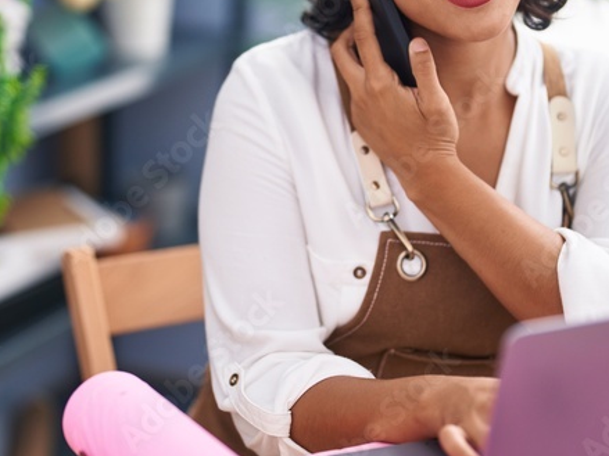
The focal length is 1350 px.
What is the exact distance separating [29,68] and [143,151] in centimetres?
59

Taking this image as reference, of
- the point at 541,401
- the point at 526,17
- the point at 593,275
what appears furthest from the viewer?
the point at 526,17

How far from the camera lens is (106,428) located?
97 centimetres

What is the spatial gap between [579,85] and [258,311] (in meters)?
0.46

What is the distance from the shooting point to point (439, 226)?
1348 mm

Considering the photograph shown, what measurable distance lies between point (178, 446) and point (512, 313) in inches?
22.4

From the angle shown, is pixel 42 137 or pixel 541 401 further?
pixel 42 137

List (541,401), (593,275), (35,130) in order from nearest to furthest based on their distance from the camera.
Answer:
(541,401)
(593,275)
(35,130)

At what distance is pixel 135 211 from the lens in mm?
3013

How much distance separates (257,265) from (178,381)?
1854 millimetres

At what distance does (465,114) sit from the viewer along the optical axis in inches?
57.9

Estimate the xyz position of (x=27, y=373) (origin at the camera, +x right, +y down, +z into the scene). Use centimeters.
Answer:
(-61, 32, 298)

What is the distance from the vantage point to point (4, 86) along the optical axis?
2.15m

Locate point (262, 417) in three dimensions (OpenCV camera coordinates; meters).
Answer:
(-0.04, 0.18, 1.29)

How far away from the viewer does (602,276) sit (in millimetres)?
1319

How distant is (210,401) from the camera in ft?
4.77

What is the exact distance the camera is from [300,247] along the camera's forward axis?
139 centimetres

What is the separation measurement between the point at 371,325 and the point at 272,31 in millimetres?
1679

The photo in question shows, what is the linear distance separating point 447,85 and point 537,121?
105mm

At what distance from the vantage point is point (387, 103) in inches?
53.8

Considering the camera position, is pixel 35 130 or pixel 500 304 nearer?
pixel 500 304

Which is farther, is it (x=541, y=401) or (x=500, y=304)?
(x=500, y=304)

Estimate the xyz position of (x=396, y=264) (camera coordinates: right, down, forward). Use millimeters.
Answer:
(95, 37, 1400)
